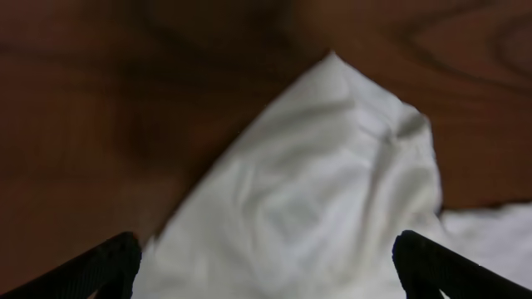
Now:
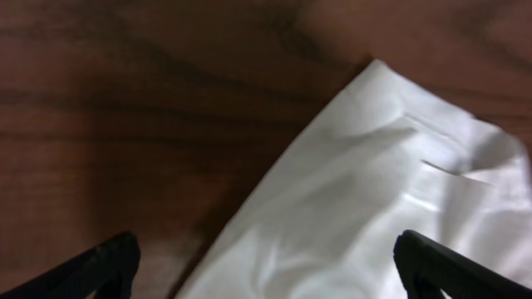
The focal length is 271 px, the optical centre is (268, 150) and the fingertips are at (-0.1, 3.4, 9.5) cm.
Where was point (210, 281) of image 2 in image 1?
[202, 200]
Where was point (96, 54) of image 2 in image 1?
[127, 36]
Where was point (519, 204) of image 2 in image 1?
[427, 164]
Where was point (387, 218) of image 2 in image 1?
[333, 165]
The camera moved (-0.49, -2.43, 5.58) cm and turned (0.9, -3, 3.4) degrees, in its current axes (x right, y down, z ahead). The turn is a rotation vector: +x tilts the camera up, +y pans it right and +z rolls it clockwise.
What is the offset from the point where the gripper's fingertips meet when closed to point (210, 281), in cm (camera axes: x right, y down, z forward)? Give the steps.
In image 1: (202, 200)
Lens distortion: small
With the camera's turn undone = (202, 200) rotated by (-0.9, 3, -3.4) degrees = (220, 207)
Disparity in y = 207 - 281 = -74 px
Pixels from centre = 207 - 150 = 57 px
Depth = (focal length * move down - pixels from centre * move ahead) / disparity = (271 * (-2.43) - 57 * 5.58) / (-74) = (-658.53 - 318.06) / (-74) = -976.59 / (-74) = 13.2 cm
Right of the camera = (x - centre x) * depth / focal length = (210 - 268) * 13.2 / 271 = -2.8 cm
Down from the camera = (y - centre y) * depth / focal length = (281 - 150) * 13.2 / 271 = 6.4 cm
From the fingertips = (right, down, depth) - fingertips = (-2.8, 6.4, 13.2) - (-0.1, 3.4, 9.5) = (-2.7, 3.0, 3.7) cm
Would closing now pinch that exact spot? no
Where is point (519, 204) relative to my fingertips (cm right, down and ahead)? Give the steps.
In image 1: (427, 164)
Lens distortion: small
With the camera's turn undone = (427, 164) rotated by (-0.9, 3, -3.4) degrees = (448, 159)
Disparity in x = 448 - 519 = -71 px
Pixels from centre = 448 - 268 = 180 px
Depth = (focal length * move right - pixels from centre * move ahead) / disparity = (271 * (-0.49) - 180 * 5.58) / (-71) = (-132.79 - 1004.4) / (-71) = -1137.19 / (-71) = 16.0 cm
Right of the camera: about 15.0 cm
Down from the camera: about 3.2 cm
From the fingertips = (right, down, depth) - fingertips = (15.0, 3.2, 16.0) - (-0.1, 3.4, 9.5) = (15.1, -0.2, 6.5) cm
Would closing now pinch that exact spot? no
